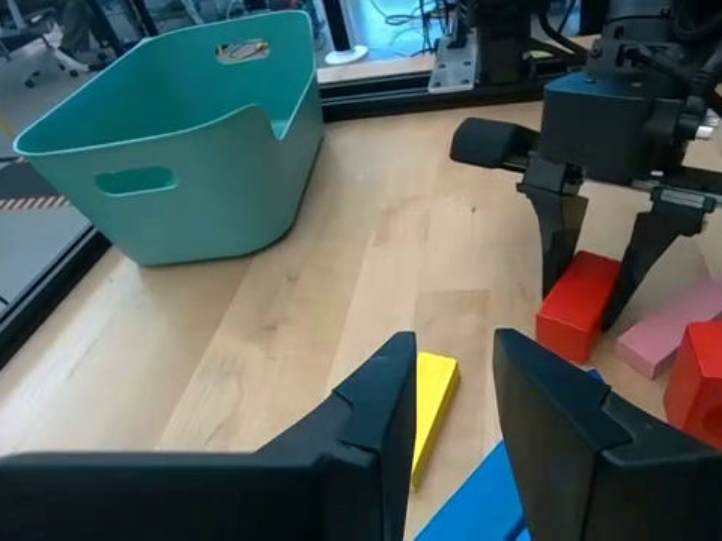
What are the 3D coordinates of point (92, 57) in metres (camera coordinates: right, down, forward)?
(-2.177, -1.736, 4.204)

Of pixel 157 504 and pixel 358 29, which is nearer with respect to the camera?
pixel 157 504

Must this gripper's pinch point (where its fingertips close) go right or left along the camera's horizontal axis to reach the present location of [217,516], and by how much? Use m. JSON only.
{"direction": "left", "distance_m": 0.032}

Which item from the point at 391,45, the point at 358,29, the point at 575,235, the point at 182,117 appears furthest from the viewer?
the point at 358,29

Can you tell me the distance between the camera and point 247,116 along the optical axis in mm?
336

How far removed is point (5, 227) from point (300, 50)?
8.733 feet

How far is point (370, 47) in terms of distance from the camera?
336.8 centimetres

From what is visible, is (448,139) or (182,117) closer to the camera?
(448,139)

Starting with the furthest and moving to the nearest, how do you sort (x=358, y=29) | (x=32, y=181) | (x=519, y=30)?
1. (x=358, y=29)
2. (x=32, y=181)
3. (x=519, y=30)

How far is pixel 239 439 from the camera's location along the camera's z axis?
28.2 cm

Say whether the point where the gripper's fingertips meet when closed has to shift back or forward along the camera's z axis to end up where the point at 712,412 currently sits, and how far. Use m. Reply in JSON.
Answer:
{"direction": "forward", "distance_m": 0.098}

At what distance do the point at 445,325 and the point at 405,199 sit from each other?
153 mm

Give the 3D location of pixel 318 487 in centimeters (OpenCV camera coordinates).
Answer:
(-0.3, 1.6, 3.5)

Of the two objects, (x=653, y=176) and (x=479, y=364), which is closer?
(x=653, y=176)

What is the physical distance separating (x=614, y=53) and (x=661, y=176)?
0.064 metres

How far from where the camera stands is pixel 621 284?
0.823ft

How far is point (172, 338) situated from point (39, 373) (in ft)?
0.314

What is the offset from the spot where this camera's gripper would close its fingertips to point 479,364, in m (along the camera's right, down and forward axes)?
(0.048, 0.035, 0.172)

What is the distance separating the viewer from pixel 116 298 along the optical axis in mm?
412

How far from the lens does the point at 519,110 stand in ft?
1.635

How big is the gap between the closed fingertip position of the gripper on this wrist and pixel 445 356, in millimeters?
186

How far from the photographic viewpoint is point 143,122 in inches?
20.20

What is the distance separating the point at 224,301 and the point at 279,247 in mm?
66

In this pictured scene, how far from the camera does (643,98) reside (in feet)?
0.635

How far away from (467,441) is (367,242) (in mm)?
189

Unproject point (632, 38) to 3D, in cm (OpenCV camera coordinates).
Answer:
(13.2, -11.3, 22.4)

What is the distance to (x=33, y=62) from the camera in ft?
15.429
